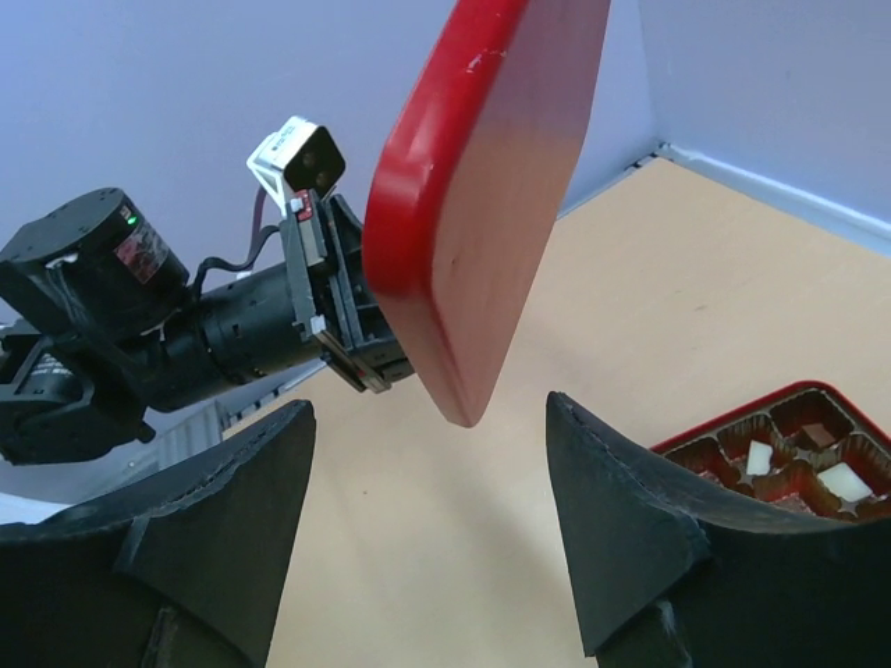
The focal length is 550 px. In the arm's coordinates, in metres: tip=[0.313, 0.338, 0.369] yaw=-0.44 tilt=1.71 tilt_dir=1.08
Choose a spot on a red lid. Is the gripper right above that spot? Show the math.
Red lid: at (483, 145)
Spot straight below the gripper: (429, 408)
Error right in the picture ≈ 0.036 m
Error up in the picture ≈ 0.013 m
Picture right, in the arm's axes = (cos(yaw), sin(yaw)) = (cos(-0.44), sin(-0.44)) = (0.905, -0.426)
Picture up, in the arm's axes = (-sin(yaw), cos(yaw)) = (0.426, 0.905)
Move = error right * picture right + error up * picture up = 0.036 * (0.905, -0.426) + 0.013 * (0.426, 0.905) = (0.038, -0.004) m
Target = tip + move = (0.313, 0.338) + (0.038, -0.004) = (0.351, 0.334) m
Distance to move = sqrt(0.038^2 + (-0.004)^2) = 0.038 m
Lined up (within 0.02 m)? 0.038 >= 0.02, so no
